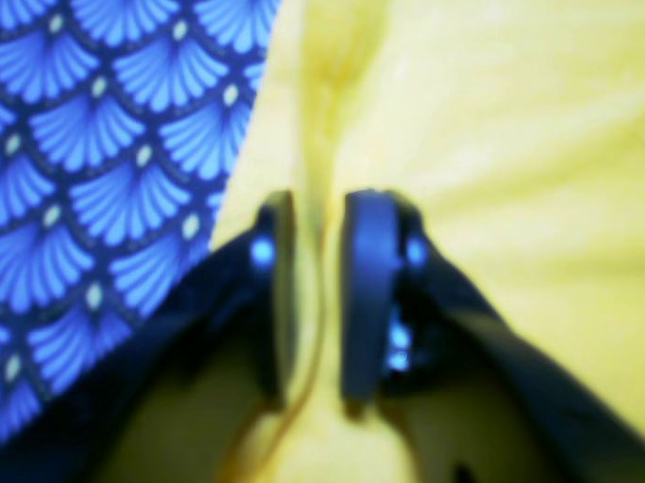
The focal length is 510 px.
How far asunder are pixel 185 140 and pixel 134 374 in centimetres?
8.0

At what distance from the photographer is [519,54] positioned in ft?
0.417

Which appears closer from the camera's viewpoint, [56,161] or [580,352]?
[580,352]

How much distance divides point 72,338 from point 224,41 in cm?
8.6

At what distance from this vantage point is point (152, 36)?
14.3 cm

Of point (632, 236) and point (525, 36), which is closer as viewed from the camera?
point (632, 236)

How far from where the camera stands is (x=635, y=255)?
0.351ft

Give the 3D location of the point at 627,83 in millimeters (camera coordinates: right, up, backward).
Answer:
(72, 37, -120)

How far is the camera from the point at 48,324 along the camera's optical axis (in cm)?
12.0

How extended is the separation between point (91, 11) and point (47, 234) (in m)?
0.068

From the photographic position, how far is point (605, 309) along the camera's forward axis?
0.346 feet

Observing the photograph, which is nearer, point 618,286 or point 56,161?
point 618,286

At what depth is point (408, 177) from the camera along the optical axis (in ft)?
0.391

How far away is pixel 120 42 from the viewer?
0.144m

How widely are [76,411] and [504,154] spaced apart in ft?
0.333

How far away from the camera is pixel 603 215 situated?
11.1cm

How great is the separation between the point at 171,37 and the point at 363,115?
0.201 feet

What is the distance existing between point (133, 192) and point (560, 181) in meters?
0.103

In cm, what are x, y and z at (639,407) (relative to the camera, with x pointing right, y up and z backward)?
(6.3, -3.3, -9.9)

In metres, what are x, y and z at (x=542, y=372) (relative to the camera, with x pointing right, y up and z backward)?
(0.030, -0.018, -0.068)

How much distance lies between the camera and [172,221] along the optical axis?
12.4 cm
